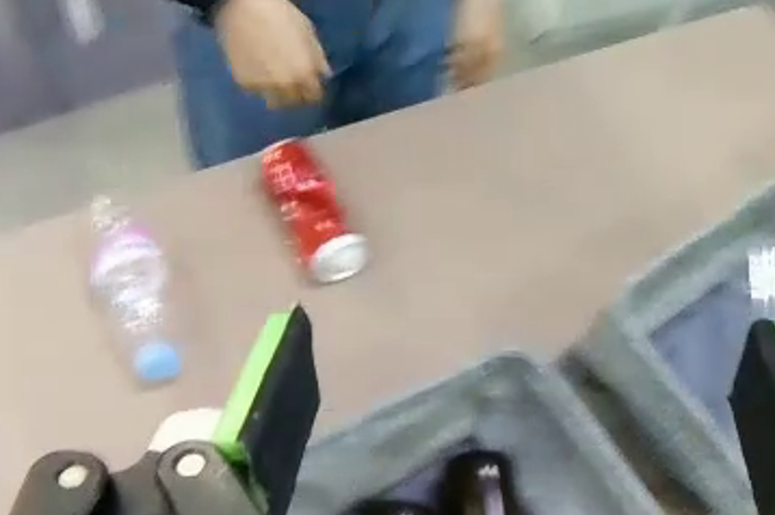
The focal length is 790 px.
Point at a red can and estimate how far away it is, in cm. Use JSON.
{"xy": [297, 187], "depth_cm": 66.1}
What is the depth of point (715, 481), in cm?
50.9
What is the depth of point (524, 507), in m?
0.522
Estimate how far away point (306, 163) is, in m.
0.680
